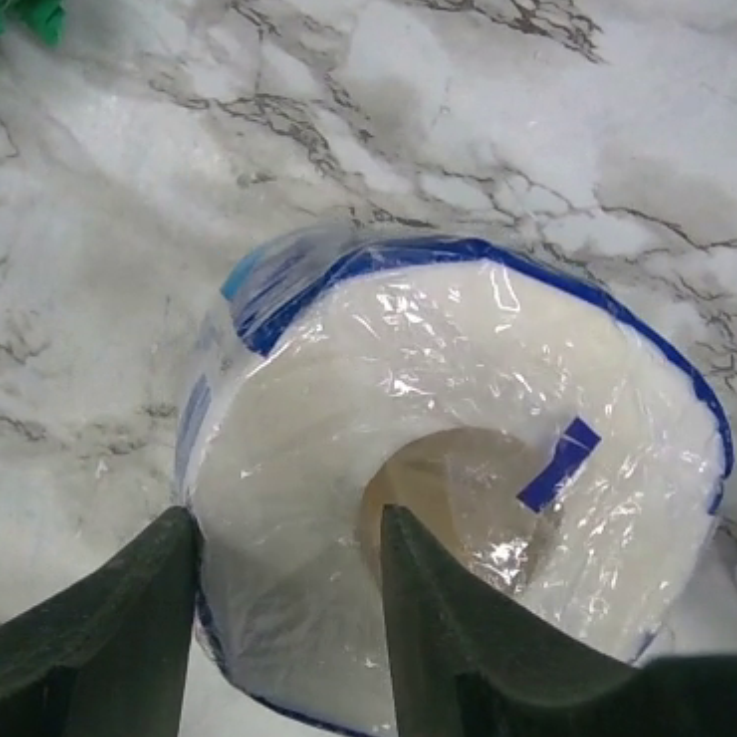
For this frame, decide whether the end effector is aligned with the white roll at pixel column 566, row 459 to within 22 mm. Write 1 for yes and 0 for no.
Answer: 0
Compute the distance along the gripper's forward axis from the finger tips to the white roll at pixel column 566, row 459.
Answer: 10 mm ahead.
